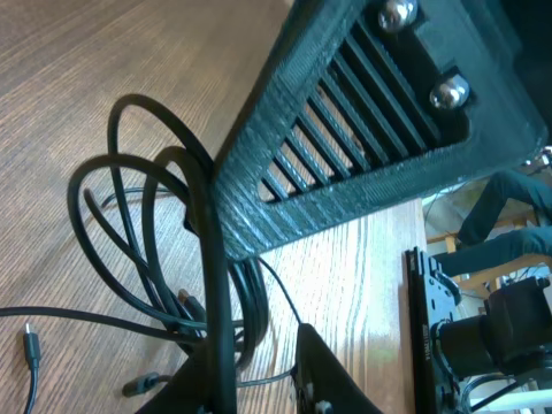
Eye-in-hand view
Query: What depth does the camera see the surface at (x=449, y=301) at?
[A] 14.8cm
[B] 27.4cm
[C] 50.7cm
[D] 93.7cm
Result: C
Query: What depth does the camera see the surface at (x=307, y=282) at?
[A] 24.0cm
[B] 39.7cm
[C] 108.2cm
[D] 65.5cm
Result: B
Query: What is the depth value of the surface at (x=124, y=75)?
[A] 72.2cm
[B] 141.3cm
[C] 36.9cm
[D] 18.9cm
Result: C
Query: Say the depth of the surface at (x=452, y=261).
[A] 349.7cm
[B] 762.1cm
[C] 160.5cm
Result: C
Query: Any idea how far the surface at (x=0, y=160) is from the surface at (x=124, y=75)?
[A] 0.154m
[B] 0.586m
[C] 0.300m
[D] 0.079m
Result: A
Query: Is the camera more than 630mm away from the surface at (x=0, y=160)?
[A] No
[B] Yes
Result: A
